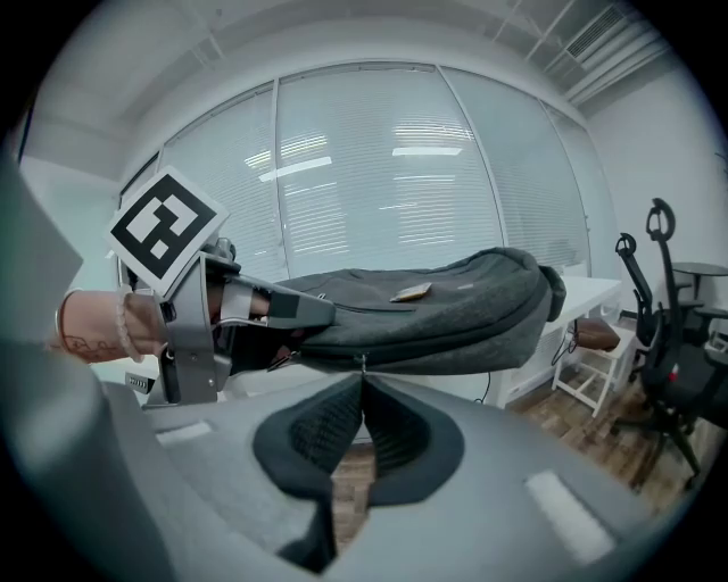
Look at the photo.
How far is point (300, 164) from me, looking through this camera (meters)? 0.698
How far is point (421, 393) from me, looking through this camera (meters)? 0.076
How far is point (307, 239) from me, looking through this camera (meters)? 0.736
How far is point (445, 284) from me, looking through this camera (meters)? 0.271
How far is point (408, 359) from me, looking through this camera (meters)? 0.112
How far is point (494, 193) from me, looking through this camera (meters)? 0.712
